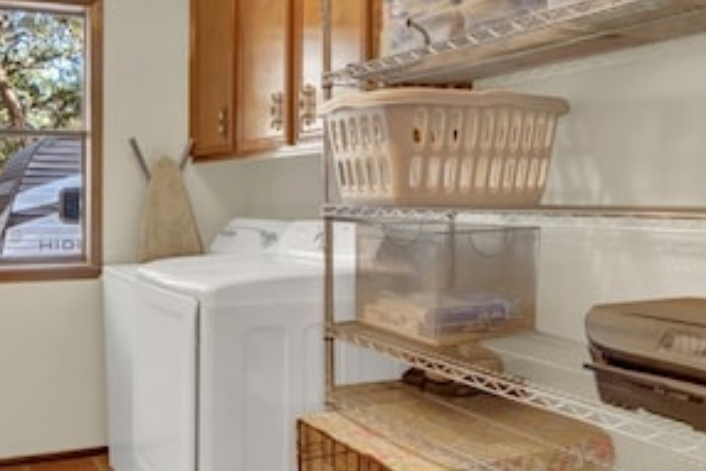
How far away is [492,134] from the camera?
1.59 metres

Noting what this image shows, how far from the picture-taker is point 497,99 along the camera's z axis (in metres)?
1.57

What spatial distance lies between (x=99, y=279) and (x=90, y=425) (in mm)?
680

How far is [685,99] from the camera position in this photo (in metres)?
1.61

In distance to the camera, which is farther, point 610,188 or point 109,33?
point 109,33

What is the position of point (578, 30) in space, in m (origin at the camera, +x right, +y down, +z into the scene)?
(0.42, -0.39, 1.46)

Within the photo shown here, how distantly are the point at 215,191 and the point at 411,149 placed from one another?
208 centimetres

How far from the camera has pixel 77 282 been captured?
3.14m

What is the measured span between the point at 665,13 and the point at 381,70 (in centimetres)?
63

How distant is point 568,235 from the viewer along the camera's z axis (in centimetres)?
185

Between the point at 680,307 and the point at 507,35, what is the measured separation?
569 millimetres

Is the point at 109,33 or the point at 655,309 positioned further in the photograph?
the point at 109,33

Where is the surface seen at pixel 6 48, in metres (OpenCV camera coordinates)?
(-1.60, -0.87, 3.06)

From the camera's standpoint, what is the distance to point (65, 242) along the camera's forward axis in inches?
127

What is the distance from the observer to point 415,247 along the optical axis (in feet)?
5.90

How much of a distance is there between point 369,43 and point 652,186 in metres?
0.81

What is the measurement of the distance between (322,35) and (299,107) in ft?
1.13

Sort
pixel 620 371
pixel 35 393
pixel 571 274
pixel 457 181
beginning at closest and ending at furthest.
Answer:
pixel 620 371, pixel 457 181, pixel 571 274, pixel 35 393

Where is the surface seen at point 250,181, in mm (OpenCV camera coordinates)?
(-515, -270, 3498)

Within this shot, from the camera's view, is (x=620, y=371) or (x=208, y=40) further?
(x=208, y=40)

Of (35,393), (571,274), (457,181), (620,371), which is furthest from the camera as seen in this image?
(35,393)

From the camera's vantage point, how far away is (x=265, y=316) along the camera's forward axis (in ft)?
6.63

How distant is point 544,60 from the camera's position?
1.79 m
